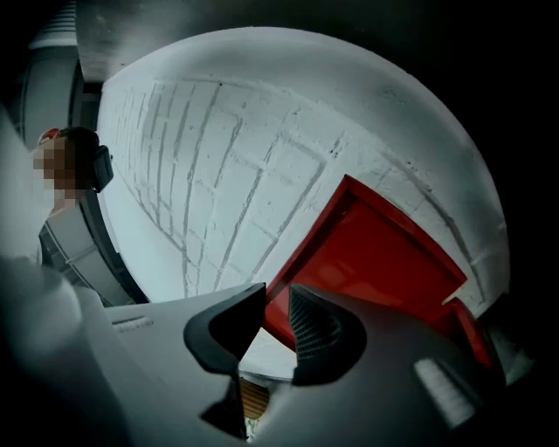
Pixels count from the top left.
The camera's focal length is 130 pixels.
What's the depth of the spot at pixel [351, 200] in this frame?
A: 60.6cm B: 125.1cm C: 14.3cm D: 29.4cm
C
Depth-wise, the spot at pixel [238, 192] or the spot at pixel [205, 209]: which comes first?
A: the spot at pixel [205, 209] B: the spot at pixel [238, 192]
B
Let me know the depth of the spot at pixel [332, 170].
A: 6.5cm B: 27.7cm C: 13.4cm
C
Where along the depth axis is the spot at pixel [316, 181], counting from the camera?
A: 20.3cm B: 14.4cm C: 28.4cm
B
depth of the spot at pixel [334, 184]
A: 56.3cm B: 28.0cm C: 113.3cm D: 13.9cm
D
How far from the camera would you say the spot at pixel [231, 116] is?
A: 14.3cm B: 38.3cm C: 23.4cm
A
